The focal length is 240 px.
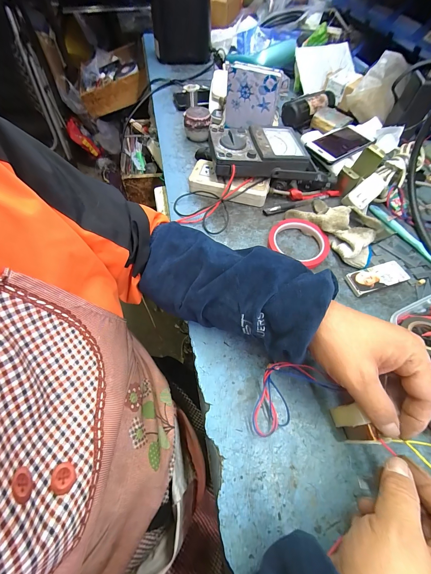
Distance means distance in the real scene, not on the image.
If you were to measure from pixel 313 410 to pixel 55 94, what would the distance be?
212.3 centimetres

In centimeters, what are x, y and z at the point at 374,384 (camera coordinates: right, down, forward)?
(13.2, 8.2, 20.4)

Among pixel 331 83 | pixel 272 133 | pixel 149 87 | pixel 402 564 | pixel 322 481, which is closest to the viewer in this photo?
pixel 402 564

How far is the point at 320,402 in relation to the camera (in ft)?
0.960

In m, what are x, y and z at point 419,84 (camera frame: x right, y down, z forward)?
(0.402, -0.399, 0.481)

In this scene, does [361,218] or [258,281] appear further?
[361,218]

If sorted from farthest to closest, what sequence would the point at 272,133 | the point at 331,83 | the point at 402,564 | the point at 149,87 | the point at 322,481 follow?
the point at 149,87
the point at 331,83
the point at 272,133
the point at 322,481
the point at 402,564

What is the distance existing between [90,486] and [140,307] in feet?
3.628

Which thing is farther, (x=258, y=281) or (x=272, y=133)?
(x=272, y=133)

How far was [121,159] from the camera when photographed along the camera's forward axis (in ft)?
2.247

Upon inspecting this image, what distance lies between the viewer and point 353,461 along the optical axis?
10.34 inches

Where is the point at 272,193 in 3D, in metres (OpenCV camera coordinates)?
(0.111, -0.181, 0.476)

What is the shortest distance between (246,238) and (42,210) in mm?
304

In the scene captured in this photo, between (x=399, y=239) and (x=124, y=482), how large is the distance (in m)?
0.537

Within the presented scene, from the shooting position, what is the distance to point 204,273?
0.277m

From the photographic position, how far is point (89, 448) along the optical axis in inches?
7.13

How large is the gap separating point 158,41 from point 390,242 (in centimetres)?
91.4

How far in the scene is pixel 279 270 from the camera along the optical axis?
0.247 metres

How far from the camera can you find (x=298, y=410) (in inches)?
11.29

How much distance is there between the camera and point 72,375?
19.1cm

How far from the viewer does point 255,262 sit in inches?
10.02

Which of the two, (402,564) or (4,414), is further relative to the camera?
(402,564)

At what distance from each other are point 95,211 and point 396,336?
11.82 inches
